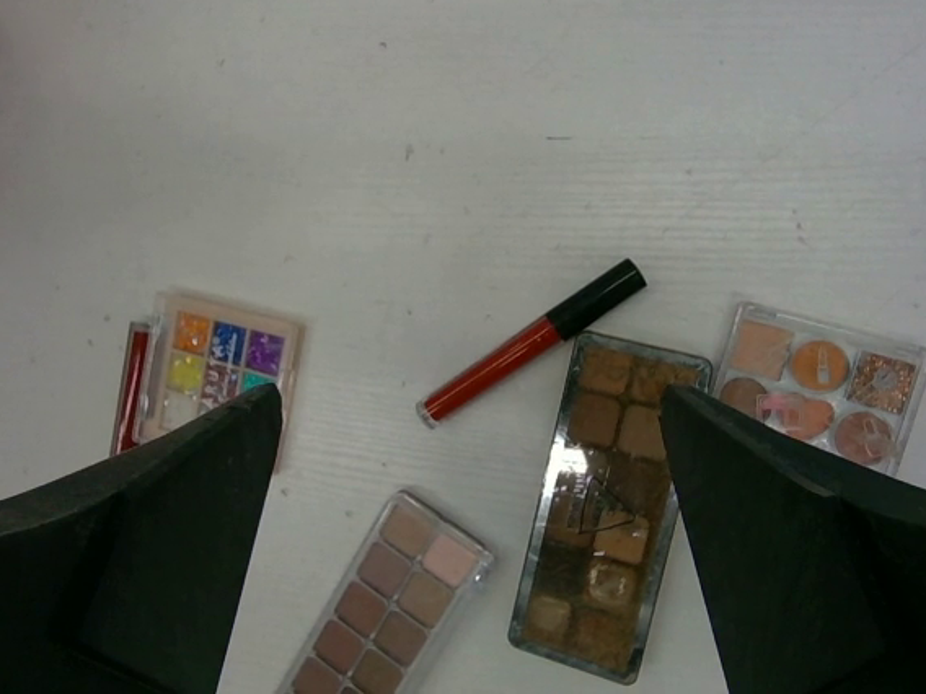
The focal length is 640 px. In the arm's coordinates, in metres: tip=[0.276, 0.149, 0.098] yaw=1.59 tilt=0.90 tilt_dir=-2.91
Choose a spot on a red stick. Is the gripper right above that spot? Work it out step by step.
Red stick: pixel (530, 342)
Spot straight below the gripper: (541, 372)
Offset right in the picture ≈ -0.003 m
Offset up in the picture ≈ 0.012 m
Picture right, in the arm's axes = (cos(yaw), sin(yaw)) = (cos(1.59), sin(1.59)) = (-0.019, 1.000)
Picture up, in the arm's axes = (-sin(yaw), cos(yaw)) = (-1.000, -0.019)
Move = offset right · picture right + offset up · picture up = -0.003 · (-0.019, 1.000) + 0.012 · (-1.000, -0.019) = (-0.012, -0.003) m
Target = tip + move = (0.276, 0.149) + (-0.012, -0.003) = (0.264, 0.146) m
Length of the move = √((-0.012)² + (-0.003)²) = 0.012 m
Lined up (within 0.02 m)? 0.012 < 0.02, so yes
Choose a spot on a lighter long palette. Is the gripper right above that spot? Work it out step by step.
Lighter long palette: pixel (388, 598)
Spot straight below the gripper: (541, 372)
Offset right in the picture ≈ -0.066 m
Offset up in the picture ≈ -0.097 m
Picture right, in the arm's axes = (cos(yaw), sin(yaw)) = (cos(1.59), sin(1.59)) = (-0.019, 1.000)
Picture up, in the arm's axes = (-sin(yaw), cos(yaw)) = (-1.000, -0.019)
Move = offset right · picture right + offset up · picture up = -0.066 · (-0.019, 1.000) + (-0.097) · (-1.000, -0.019) = (0.098, -0.064) m
Target = tip + move = (0.276, 0.149) + (0.098, -0.064) = (0.374, 0.085) m
Length of the move = √(0.098² + (-0.064)²) = 0.117 m
Lined up (within 0.02 m)? 0.117 ≥ 0.02, so no
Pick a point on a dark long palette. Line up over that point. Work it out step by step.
Dark long palette: pixel (612, 507)
Spot straight below the gripper: (541, 372)
Offset right in the picture ≈ 0.028 m
Offset up in the picture ≈ -0.052 m
Picture right, in the arm's axes = (cos(yaw), sin(yaw)) = (cos(1.59), sin(1.59)) = (-0.019, 1.000)
Picture up, in the arm's axes = (-sin(yaw), cos(yaw)) = (-1.000, -0.019)
Move = offset right · picture right + offset up · picture up = 0.028 · (-0.019, 1.000) + (-0.052) · (-1.000, -0.019) = (0.051, 0.029) m
Target = tip + move = (0.276, 0.149) + (0.051, 0.029) = (0.327, 0.178) m
Length of the move = √(0.051² + 0.029²) = 0.059 m
Already lined up (within 0.02 m)? 0.059 ≥ 0.02, so no
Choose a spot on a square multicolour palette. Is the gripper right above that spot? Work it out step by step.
Square multicolour palette: pixel (217, 364)
Spot straight below the gripper: (541, 372)
Offset right in the picture ≈ -0.146 m
Offset up in the picture ≈ 0.003 m
Picture right, in the arm's axes = (cos(yaw), sin(yaw)) = (cos(1.59), sin(1.59)) = (-0.019, 1.000)
Picture up, in the arm's axes = (-sin(yaw), cos(yaw)) = (-1.000, -0.019)
Move = offset right · picture right + offset up · picture up = -0.146 · (-0.019, 1.000) + 0.003 · (-1.000, -0.019) = (0.000, -0.146) m
Target = tip + move = (0.276, 0.149) + (0.000, -0.146) = (0.276, 0.003) m
Length of the move = √(0.000² + (-0.146)²) = 0.146 m
Lined up (within 0.02 m)? 0.146 ≥ 0.02, so no
